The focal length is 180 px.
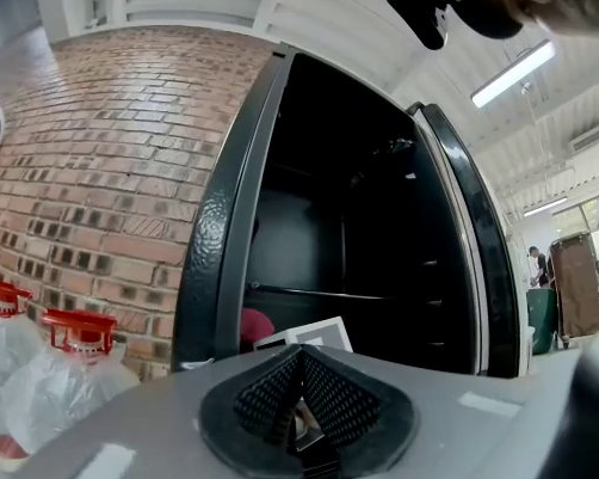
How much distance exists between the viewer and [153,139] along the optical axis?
46.9cm

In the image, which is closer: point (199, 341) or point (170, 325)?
point (199, 341)

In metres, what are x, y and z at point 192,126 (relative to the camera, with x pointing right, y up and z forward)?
(-0.376, 0.411, 0.540)

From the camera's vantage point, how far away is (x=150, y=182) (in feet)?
1.409

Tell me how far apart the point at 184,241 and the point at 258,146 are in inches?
15.78

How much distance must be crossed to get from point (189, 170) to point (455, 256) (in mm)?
683

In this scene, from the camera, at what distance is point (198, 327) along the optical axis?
81 millimetres

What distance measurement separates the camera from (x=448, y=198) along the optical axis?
275mm

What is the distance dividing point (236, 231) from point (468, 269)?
0.331 meters

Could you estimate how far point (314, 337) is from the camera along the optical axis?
0.151 meters

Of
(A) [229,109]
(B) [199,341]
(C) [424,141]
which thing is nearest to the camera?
(B) [199,341]

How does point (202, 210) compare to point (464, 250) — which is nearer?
point (202, 210)

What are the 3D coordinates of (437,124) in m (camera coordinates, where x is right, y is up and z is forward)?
(0.308, 0.267, 0.316)

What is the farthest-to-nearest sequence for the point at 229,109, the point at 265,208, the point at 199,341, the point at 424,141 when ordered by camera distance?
1. the point at 229,109
2. the point at 265,208
3. the point at 424,141
4. the point at 199,341

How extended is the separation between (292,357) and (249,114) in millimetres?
189

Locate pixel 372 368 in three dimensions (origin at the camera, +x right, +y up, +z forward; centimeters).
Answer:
(3.5, -6.0, 6.8)

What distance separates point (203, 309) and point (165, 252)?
41.9 cm

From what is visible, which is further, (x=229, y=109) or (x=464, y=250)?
(x=229, y=109)

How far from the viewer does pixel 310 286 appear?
1.507ft

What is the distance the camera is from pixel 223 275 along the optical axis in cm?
9.3

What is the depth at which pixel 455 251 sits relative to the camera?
0.805ft

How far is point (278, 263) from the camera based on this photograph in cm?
44.2
